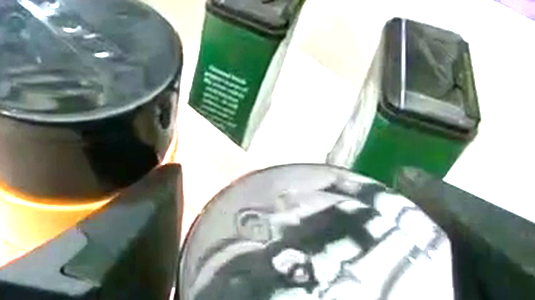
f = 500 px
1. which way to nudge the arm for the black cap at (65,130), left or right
Left
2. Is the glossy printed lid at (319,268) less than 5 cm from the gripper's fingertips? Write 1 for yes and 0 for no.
1
